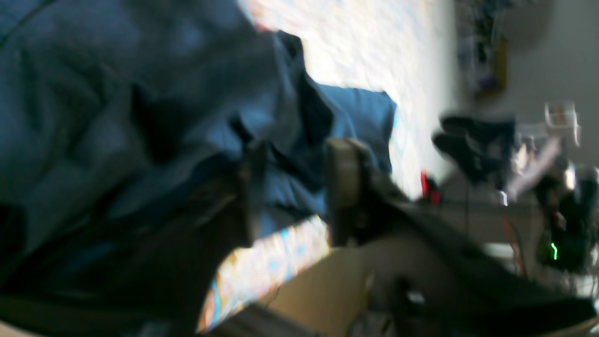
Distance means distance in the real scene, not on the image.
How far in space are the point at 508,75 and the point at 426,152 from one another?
145.1 centimetres

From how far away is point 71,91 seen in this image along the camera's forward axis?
12.5cm

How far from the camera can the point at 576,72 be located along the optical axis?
143.6cm

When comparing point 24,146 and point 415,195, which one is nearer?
point 24,146

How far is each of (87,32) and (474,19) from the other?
1511mm

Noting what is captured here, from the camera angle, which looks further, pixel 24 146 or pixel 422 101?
pixel 422 101

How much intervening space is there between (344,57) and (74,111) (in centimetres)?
30.6

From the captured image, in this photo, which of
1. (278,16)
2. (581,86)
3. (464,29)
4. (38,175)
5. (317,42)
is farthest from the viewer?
(581,86)

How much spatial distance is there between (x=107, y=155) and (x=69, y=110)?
0.089ft

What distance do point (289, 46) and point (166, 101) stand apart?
0.438 feet

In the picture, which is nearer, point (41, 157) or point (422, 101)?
point (41, 157)

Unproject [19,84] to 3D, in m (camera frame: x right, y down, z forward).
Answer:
(-0.136, -0.041, 0.118)

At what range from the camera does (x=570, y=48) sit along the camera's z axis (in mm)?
1431

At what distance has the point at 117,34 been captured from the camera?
146mm

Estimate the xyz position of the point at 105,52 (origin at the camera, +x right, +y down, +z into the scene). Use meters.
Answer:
(-0.109, -0.065, 0.138)

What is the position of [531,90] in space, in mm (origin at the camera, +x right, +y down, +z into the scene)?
(1406, -500, 1554)

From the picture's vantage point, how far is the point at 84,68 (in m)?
0.130

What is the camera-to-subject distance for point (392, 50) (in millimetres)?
483

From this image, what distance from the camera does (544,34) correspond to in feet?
4.833

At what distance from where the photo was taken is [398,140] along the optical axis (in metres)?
0.516

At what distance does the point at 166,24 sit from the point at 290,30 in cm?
13.4

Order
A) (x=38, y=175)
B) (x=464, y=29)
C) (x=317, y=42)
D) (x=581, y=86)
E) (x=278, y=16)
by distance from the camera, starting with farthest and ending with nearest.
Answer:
(x=581, y=86) → (x=464, y=29) → (x=317, y=42) → (x=278, y=16) → (x=38, y=175)

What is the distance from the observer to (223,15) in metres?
0.185
